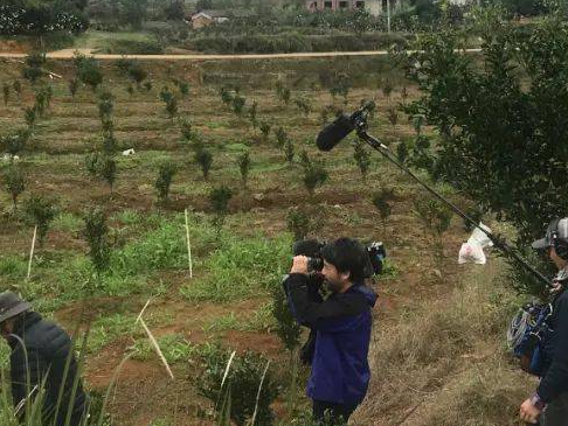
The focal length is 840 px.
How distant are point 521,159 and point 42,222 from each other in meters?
6.33

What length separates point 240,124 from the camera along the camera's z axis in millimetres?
19962

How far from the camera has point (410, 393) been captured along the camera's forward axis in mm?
5510

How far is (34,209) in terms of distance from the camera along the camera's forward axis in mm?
9443

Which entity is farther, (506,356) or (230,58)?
(230,58)

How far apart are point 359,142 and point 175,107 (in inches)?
286

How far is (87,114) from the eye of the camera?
2122 centimetres

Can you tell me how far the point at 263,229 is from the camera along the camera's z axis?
1075cm

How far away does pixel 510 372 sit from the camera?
5.38 m

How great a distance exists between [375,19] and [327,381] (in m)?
42.0

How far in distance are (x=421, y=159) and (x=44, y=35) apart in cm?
3414

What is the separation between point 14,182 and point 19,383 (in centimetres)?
805

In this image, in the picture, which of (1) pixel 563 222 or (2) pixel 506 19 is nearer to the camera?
(1) pixel 563 222

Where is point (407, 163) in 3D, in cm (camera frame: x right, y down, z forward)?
(78, -31, 533)

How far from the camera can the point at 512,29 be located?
495 centimetres

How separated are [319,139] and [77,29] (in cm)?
3623

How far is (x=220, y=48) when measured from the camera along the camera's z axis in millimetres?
37359

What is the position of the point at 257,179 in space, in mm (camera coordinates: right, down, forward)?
(-428, -564, 13766)

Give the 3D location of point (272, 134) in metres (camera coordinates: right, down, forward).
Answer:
(-0.24, -1.72, 18.31)

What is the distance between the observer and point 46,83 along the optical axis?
2622 cm

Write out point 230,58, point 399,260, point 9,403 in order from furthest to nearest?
point 230,58
point 399,260
point 9,403

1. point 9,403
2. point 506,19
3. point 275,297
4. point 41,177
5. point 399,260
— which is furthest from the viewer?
point 41,177

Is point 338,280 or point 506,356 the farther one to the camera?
point 506,356
